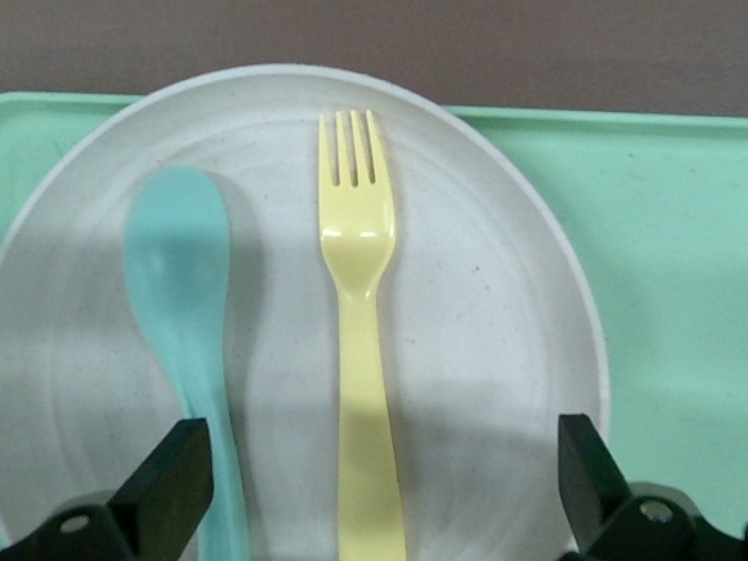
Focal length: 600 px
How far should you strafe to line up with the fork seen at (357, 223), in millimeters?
It comes to 11 mm left.
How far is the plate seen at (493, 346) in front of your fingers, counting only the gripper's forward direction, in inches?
Around 1.2 in to go.
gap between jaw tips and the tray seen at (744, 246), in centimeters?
The tray seen at (744, 246) is 12.9 cm away.
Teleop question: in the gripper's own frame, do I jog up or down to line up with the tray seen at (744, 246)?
Move the gripper up.
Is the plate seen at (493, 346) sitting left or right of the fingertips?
The plate seen at (493, 346)? right.
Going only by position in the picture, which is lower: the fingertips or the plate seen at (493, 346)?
In the picture, the fingertips appear lower than the plate seen at (493, 346).
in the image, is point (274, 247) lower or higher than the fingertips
In the image, point (274, 247) appears higher than the fingertips.
